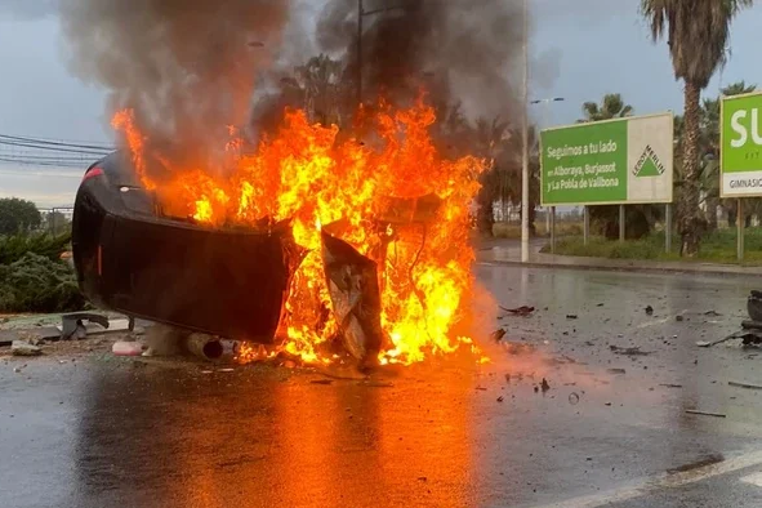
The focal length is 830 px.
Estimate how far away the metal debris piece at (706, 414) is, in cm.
596.9
